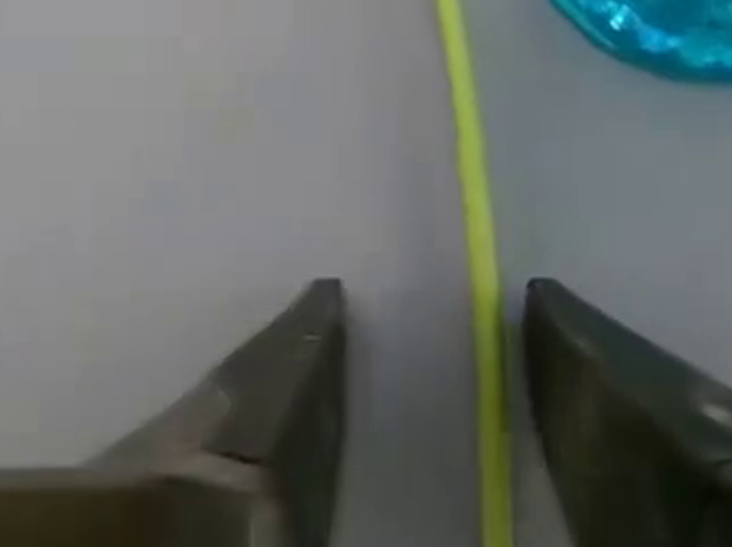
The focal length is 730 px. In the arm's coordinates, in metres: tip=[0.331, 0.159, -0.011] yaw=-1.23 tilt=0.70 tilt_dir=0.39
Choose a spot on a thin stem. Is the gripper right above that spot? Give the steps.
Thin stem: at (471, 169)
Going straight down, the gripper lands at: (437, 322)
Offset right in the image ≈ 0.005 m
Offset up in the image ≈ 0.020 m
Image right, in the arm's axes = (cos(yaw), sin(yaw)) = (cos(-1.23), sin(-1.23)) = (0.334, -0.942)
Image up, in the arm's axes = (-sin(yaw), cos(yaw)) = (0.942, 0.334)
Move = offset right × image right + offset up × image up = 0.005 × (0.334, -0.942) + 0.020 × (0.942, 0.334) = (0.021, 0.002) m
Target = tip + move = (0.331, 0.159) + (0.021, 0.002) = (0.352, 0.161) m
Distance to move = √(0.021² + 0.002²) = 0.021 m
Lined up (within 0.02 m)? 0.021 ≥ 0.02, so no
